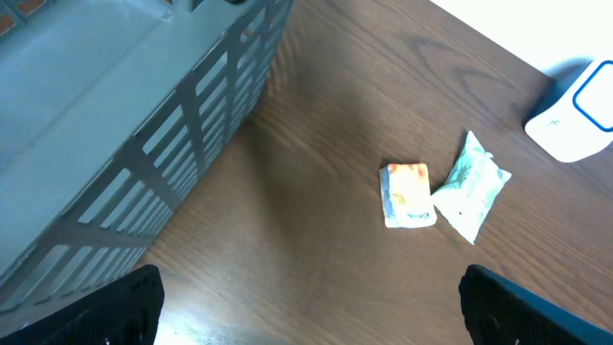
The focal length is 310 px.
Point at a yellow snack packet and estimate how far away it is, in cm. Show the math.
Pixel: (409, 212)
Opposite edges: (402, 164), (412, 228)
Size in pixels = sqrt((412 - 402)^2 + (228 - 164)^2) = 65 px
Physical size ≈ 7.5 cm
Depth = focal length * physical size / size in pixels = 310 * 7.5 / 65 = 35.8 cm
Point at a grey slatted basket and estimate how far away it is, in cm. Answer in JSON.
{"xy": [88, 205], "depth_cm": 12.3}
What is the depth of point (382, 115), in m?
0.421
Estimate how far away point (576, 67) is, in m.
0.484
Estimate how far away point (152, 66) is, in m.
0.125
